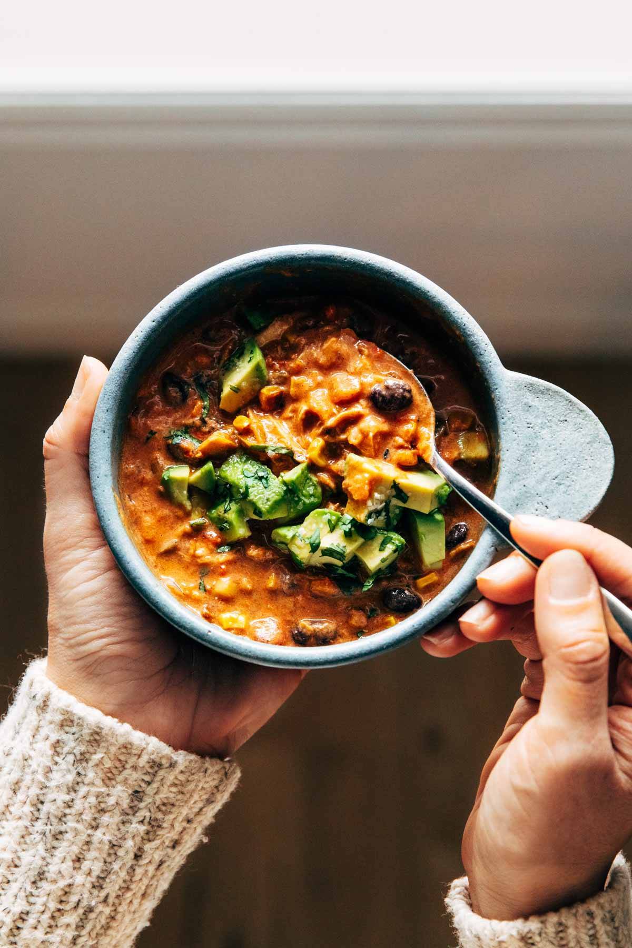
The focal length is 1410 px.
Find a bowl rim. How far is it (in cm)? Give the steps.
Pixel: (109, 480)
Endpoints: (217, 650), (353, 249)
Size in pixels = √((353 - 217)² + (650 - 249)²) = 423 px
True size ≈ 13.7 cm
Depth = focal length · true size / size in pixels = 1410 · 13.7 / 423 = 45.7 cm
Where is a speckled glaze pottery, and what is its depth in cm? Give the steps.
Pixel: (511, 404)
Endpoints: (98, 407), (609, 442)
Size in pixels = √((609 - 98)² + (442 - 407)²) = 512 px
True size ≈ 16.7 cm
Depth = focal length · true size / size in pixels = 1410 · 16.7 / 512 = 46.0 cm
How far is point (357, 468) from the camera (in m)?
0.45
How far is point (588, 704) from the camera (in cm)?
44.4
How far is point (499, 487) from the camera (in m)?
0.45
